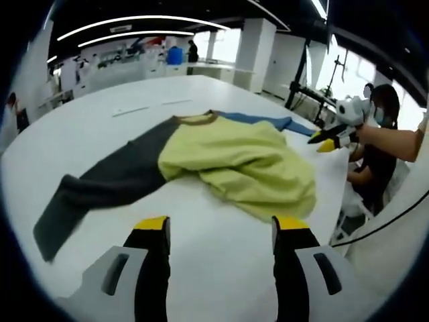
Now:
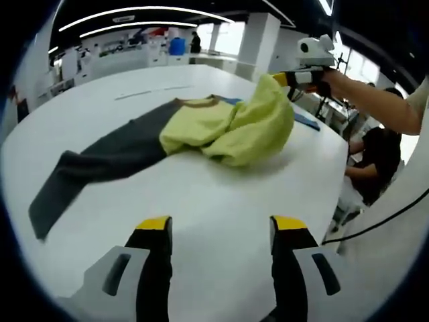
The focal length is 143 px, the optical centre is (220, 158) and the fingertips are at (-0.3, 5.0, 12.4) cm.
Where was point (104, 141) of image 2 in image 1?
[103, 165]
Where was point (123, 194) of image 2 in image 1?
[124, 221]
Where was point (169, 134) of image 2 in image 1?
[167, 157]
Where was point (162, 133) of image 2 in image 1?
[160, 157]
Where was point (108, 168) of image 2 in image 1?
[108, 194]
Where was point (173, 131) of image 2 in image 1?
[172, 153]
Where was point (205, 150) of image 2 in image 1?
[204, 175]
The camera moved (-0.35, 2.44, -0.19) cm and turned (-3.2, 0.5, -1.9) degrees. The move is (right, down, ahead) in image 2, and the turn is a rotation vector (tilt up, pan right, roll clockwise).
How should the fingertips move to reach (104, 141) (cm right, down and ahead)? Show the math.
Match in image 1: (103, 165)
Lens distortion: too large to triangulate
Depth by eye ≈ 19.7 cm
Right of the camera ≈ -21.1 cm
Down from the camera ≈ -3.0 cm
Offset = (right, down, depth) - fingertips = (-21.1, -3.0, 19.7) - (-0.3, 5.0, 12.4) = (-20.8, -8.0, 7.3) cm
Between the fingers? no
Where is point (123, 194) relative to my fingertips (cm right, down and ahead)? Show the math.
Match in image 1: (124, 221)
Lens distortion: too large to triangulate
Depth by eye ≈ 14.5 cm
Right of the camera ≈ -12.2 cm
Down from the camera ≈ 4.5 cm
Offset = (right, down, depth) - fingertips = (-12.2, 4.5, 14.5) - (-0.3, 5.0, 12.4) = (-11.9, -0.5, 2.1) cm
Between the fingers? no
